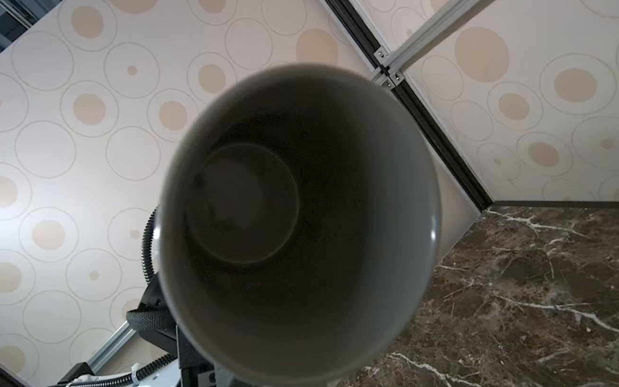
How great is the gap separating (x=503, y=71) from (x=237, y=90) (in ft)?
2.18

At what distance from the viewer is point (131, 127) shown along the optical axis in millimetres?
683

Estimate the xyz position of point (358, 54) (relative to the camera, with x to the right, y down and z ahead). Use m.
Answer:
(0.119, -0.314, 0.811)

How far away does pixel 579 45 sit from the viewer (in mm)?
479

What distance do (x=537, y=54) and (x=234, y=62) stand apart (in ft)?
1.89

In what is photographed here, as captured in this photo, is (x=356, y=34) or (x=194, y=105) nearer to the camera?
(x=194, y=105)

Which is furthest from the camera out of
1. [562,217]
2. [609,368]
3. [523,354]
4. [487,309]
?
[562,217]

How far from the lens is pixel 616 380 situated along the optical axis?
362mm

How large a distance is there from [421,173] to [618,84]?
0.57 meters

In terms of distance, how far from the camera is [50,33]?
65.1cm

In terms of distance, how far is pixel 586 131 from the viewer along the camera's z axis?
54.9 centimetres

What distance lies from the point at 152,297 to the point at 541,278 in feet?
1.99

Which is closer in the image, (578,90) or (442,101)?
(578,90)

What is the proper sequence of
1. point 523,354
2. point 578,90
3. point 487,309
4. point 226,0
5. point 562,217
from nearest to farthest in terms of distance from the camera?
point 523,354
point 578,90
point 487,309
point 562,217
point 226,0

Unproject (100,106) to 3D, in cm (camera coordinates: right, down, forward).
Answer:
(-42.7, -16.3, 67.0)

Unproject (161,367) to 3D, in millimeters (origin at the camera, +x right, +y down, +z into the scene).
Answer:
(-161, 178, 334)

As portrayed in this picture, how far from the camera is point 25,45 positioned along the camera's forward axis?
64.0cm

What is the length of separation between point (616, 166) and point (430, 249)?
2.189ft

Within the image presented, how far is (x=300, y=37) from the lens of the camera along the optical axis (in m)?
0.78

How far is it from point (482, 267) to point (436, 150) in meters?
0.31

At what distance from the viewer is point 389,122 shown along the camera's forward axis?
0.312 ft

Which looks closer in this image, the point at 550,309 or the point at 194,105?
the point at 550,309

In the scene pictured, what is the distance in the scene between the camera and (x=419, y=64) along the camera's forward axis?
74.4 centimetres
